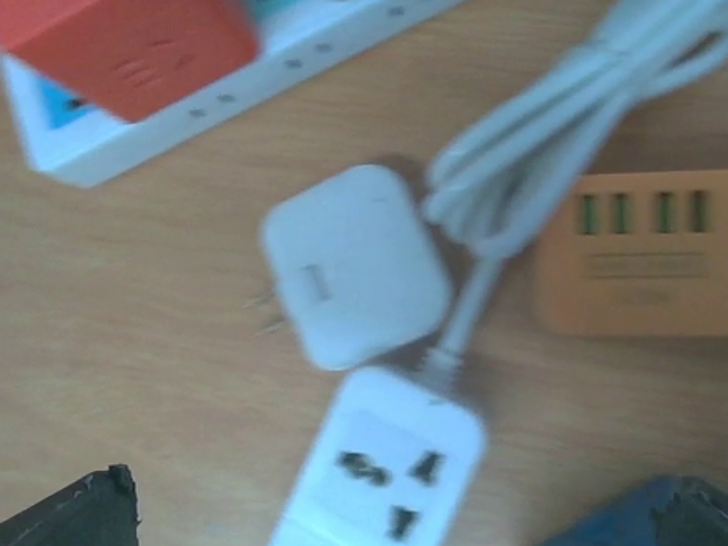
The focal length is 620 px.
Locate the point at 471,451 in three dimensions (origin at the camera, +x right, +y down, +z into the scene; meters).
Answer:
(0.032, 0.053, 0.182)

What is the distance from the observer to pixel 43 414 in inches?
10.19

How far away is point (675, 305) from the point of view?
173 mm

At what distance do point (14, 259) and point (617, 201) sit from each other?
24.5 cm

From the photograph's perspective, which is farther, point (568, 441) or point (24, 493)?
point (24, 493)

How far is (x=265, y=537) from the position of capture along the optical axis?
227 mm

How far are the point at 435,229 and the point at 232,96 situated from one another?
0.092m

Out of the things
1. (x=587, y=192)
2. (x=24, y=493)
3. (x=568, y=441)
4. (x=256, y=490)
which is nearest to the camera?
(x=587, y=192)

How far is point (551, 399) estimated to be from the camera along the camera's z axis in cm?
20.6

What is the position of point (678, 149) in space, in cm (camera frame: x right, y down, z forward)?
(10.8, -4.2, 20.7)

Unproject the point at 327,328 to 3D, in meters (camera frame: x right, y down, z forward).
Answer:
(-0.013, 0.019, 0.215)

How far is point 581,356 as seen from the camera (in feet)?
0.675

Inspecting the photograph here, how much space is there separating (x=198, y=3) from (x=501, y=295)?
13.3 centimetres

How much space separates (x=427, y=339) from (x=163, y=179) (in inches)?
5.08

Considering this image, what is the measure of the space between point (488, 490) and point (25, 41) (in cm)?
19.6

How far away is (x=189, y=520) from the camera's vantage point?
0.772ft

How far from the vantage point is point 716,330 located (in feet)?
0.555

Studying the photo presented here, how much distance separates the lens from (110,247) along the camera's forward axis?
0.261 m

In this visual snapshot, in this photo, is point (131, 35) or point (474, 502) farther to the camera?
point (474, 502)

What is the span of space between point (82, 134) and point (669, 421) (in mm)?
232

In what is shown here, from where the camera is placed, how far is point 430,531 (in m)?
0.182

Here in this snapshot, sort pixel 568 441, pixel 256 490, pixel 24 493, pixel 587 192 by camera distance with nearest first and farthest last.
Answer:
pixel 587 192
pixel 568 441
pixel 256 490
pixel 24 493

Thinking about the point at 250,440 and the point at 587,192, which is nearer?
the point at 587,192
